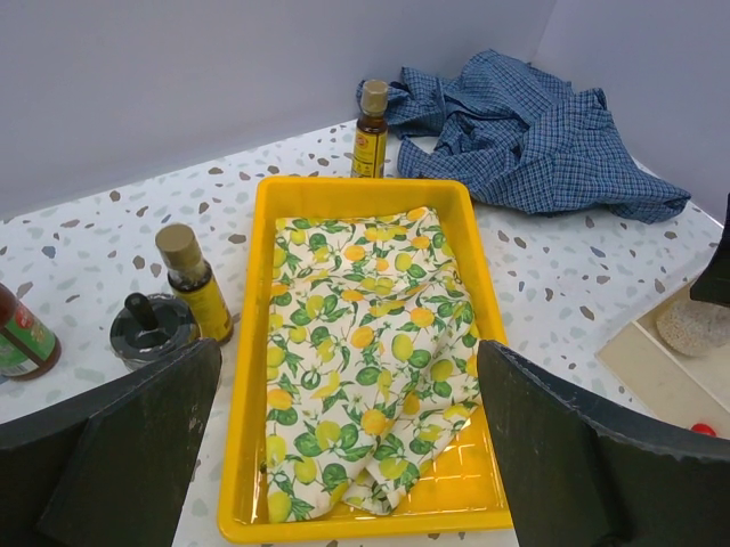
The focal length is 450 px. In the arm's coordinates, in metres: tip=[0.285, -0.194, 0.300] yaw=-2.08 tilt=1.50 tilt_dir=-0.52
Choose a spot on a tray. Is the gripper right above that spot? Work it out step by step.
Tray: pixel (245, 456)
Spot straight below the gripper: (338, 510)
Offset right in the picture: about -0.075 m
Offset up in the picture: about 0.032 m
Picture right, in the arm's axes = (cos(yaw), sin(yaw)) = (cos(-2.08), sin(-2.08)) = (-0.487, -0.873)
Picture up, in the arm's axes = (-sin(yaw), cos(yaw)) = (0.873, -0.487)
Move = offset right * picture right + offset up * picture up = -0.075 * (-0.487, -0.873) + 0.032 * (0.873, -0.487) = (0.064, 0.050) m
Goal = tip + move = (0.285, -0.194) + (0.064, 0.050) = (0.349, -0.144) m
Distance to move = sqrt(0.064^2 + 0.050^2) = 0.081 m
Lined up (within 0.02 m)? 0.081 >= 0.02, so no
